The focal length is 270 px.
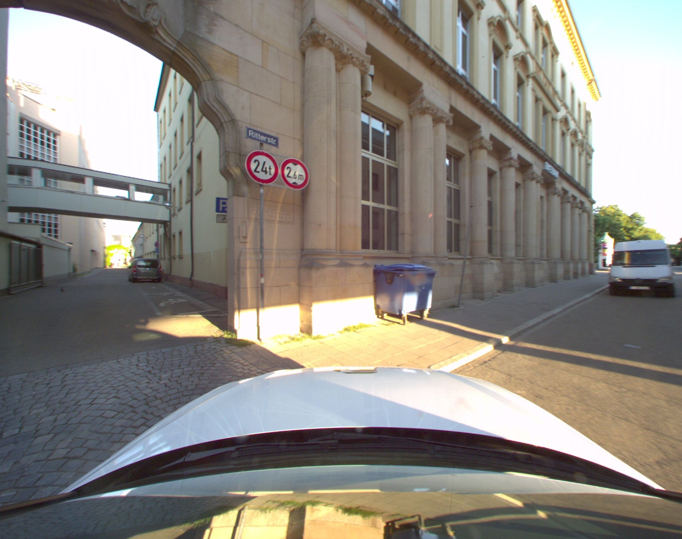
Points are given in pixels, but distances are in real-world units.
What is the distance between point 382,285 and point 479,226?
5.81 m

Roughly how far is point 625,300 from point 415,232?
9.41 m

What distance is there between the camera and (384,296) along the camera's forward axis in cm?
643

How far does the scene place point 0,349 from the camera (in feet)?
14.7

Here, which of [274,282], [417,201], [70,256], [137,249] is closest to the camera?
[274,282]

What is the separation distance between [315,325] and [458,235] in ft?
24.4

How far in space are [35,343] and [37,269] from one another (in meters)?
14.3

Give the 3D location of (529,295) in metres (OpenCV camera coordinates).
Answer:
(7.94, 1.06, 10.97)

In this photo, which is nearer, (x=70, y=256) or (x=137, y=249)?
(x=70, y=256)

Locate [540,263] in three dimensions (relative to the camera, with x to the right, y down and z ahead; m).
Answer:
(10.61, -0.31, 13.80)

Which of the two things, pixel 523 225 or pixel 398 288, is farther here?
pixel 523 225

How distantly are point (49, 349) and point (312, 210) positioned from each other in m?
4.77

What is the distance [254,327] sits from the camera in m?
4.90

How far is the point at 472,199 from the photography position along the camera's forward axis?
33.1 ft

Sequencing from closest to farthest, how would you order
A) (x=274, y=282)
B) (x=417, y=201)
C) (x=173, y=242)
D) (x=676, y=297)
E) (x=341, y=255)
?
(x=274, y=282)
(x=341, y=255)
(x=417, y=201)
(x=676, y=297)
(x=173, y=242)

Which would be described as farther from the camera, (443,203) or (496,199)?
(496,199)

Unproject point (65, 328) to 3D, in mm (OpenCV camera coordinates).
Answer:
(-5493, 1159, 5631)

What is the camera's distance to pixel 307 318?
5.31 metres

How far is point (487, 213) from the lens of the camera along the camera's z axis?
32.8 feet

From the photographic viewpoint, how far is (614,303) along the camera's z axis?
372 inches

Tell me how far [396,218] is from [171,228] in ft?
59.7

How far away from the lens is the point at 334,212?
556 centimetres

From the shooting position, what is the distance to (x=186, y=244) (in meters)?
15.5
